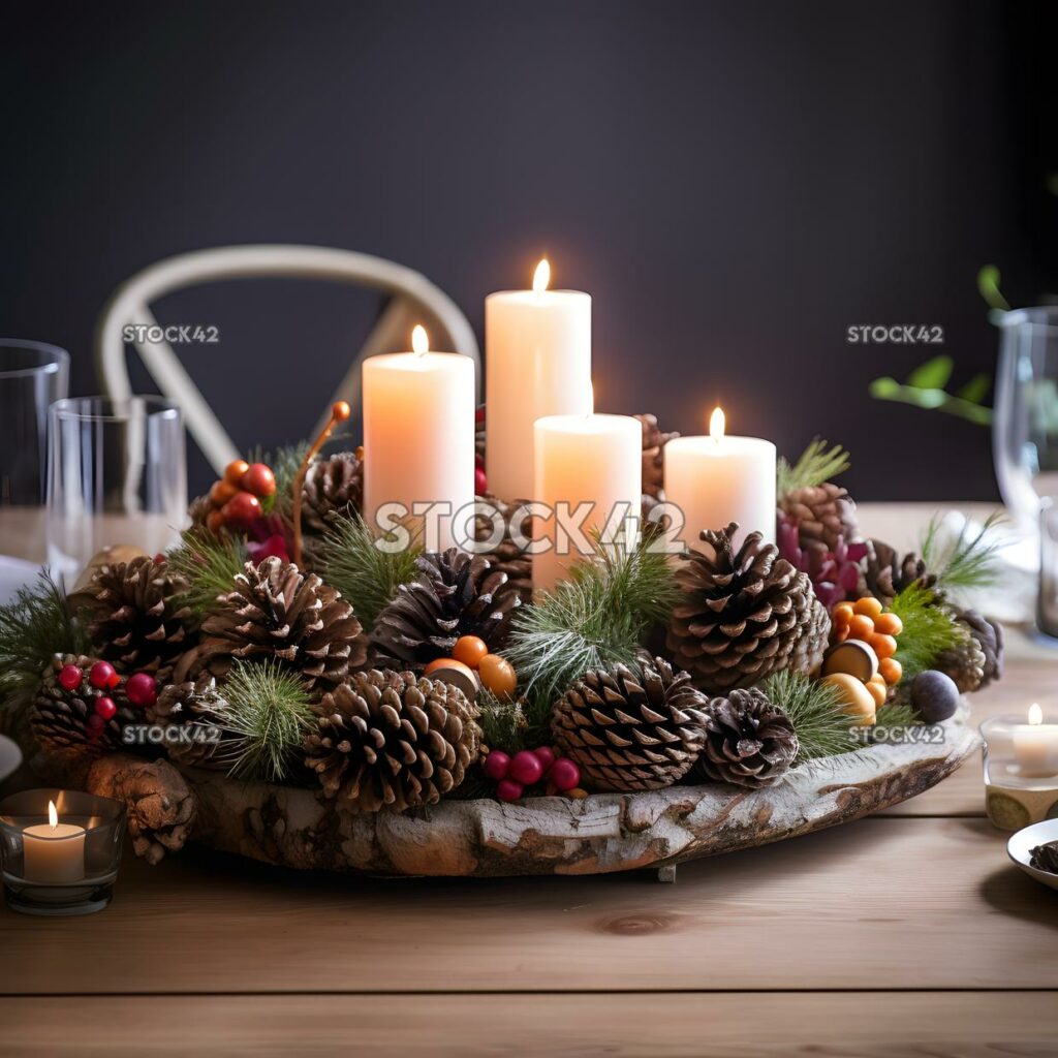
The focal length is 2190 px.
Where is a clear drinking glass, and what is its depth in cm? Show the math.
Position in the image: (115, 477)
Opposite edges: (72, 581), (142, 397)
Size in the image = √((142 - 72)² + (581 - 397)²) = 197 px
True size ≈ 14.3 cm
Depth = focal length · true size / size in the image = 2190 · 14.3 / 197 = 159.0 cm
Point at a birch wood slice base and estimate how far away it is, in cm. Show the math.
Position in the image: (564, 818)
Opposite edges: (195, 837), (976, 742)
Size in the image = √((976 - 195)² + (837 - 742)²) = 787 px
True size ≈ 44.1 cm
Depth = focal length · true size / size in the image = 2190 · 44.1 / 787 = 122.7 cm
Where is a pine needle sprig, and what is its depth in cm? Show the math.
Position in the image: (589, 620)
Opposite edges: (520, 679), (663, 555)
Size in the image = √((663 - 520)² + (679 - 555)²) = 189 px
True size ≈ 11.7 cm
Depth = focal length · true size / size in the image = 2190 · 11.7 / 189 = 135.6 cm
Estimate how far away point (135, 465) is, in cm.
158.5
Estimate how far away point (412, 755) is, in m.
1.202
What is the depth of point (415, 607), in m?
1.349
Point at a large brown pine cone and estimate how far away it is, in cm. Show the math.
Position in the image: (279, 627)
Opposite edges: (204, 627), (362, 627)
Size in the image = 362 - 204 = 158 px
True size ≈ 9.4 cm
Depth = focal length · true size / size in the image = 2190 · 9.4 / 158 = 130.3 cm
